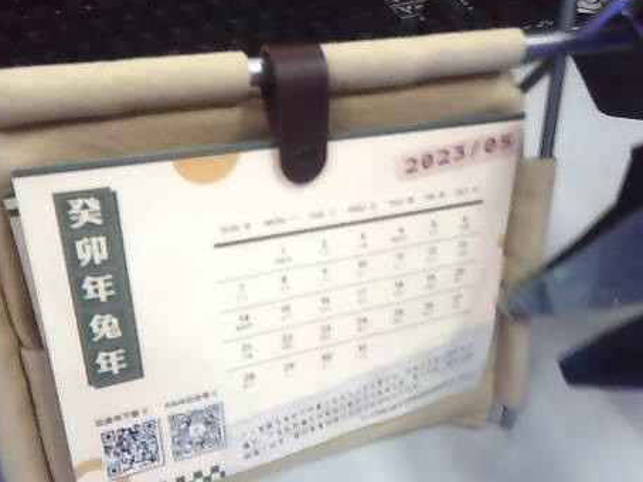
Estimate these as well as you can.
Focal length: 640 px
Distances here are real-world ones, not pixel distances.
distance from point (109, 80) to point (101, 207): 1.3in
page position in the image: (282, 306)
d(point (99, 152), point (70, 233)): 0.9in
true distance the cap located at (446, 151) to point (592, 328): not in this picture
